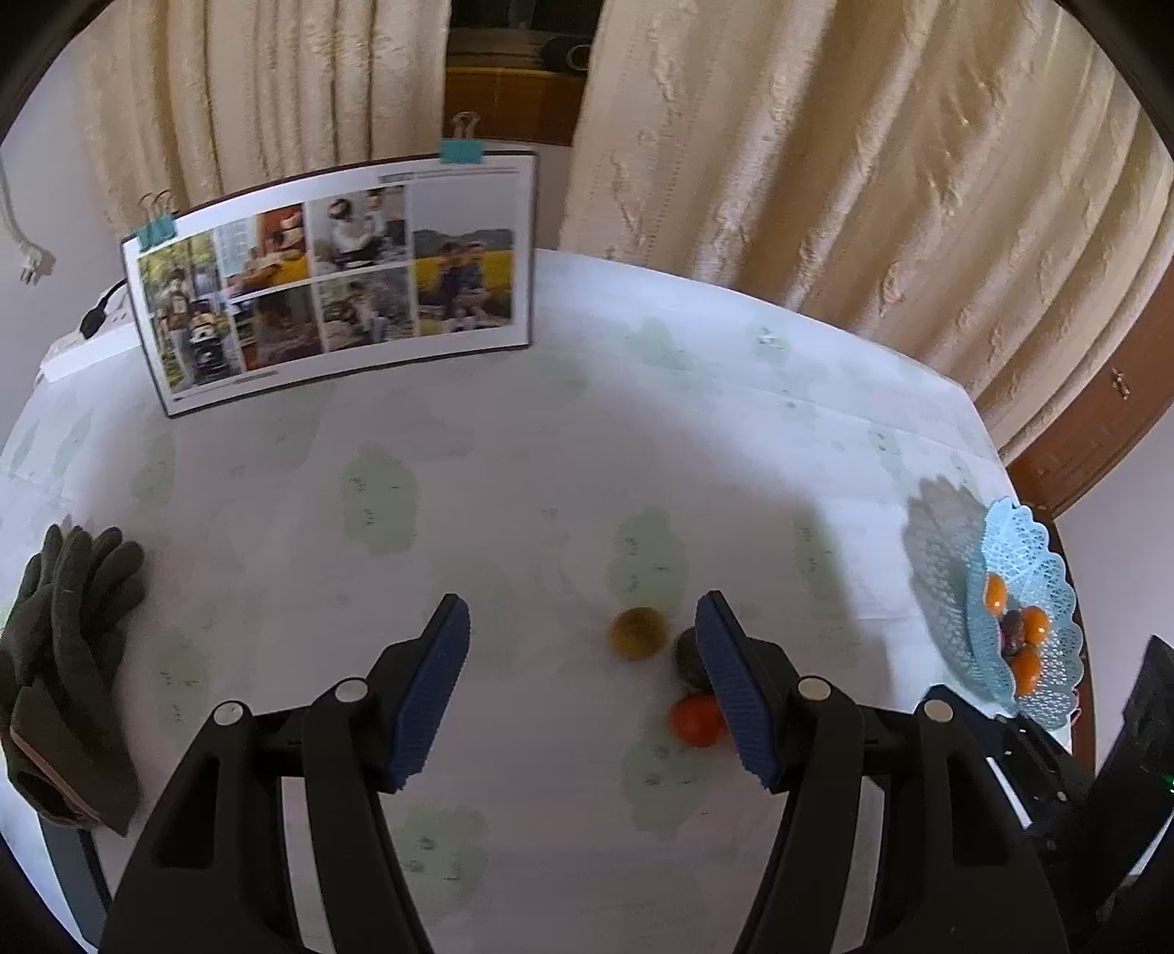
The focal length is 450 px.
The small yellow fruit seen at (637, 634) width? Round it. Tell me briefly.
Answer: Around 1 in, I'd say.
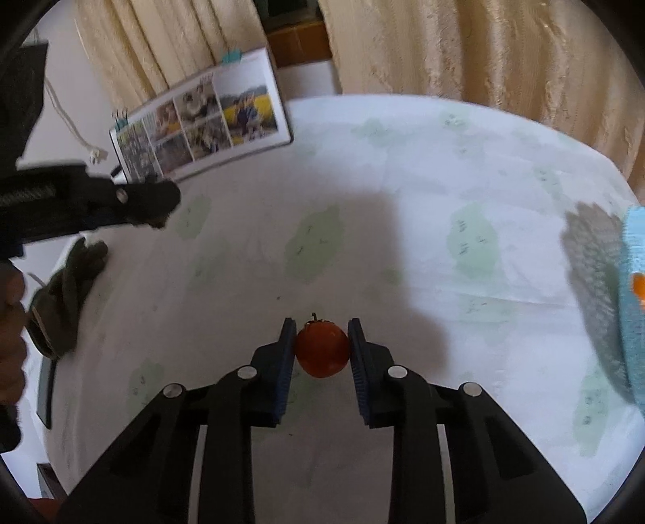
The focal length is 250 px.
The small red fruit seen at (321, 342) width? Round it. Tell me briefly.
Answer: Around 1 in, I'd say.
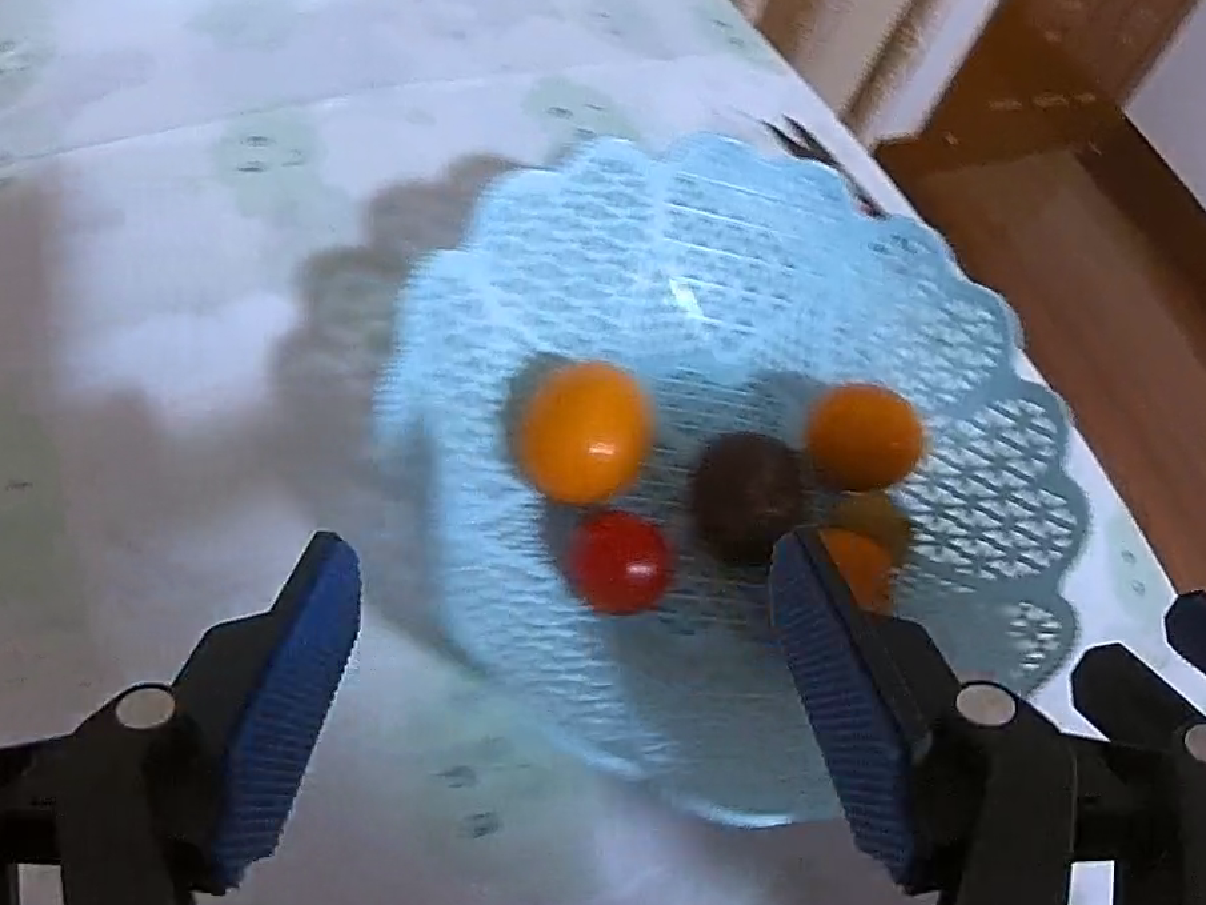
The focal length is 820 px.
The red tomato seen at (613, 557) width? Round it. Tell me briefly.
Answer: Around 1 in, I'd say.
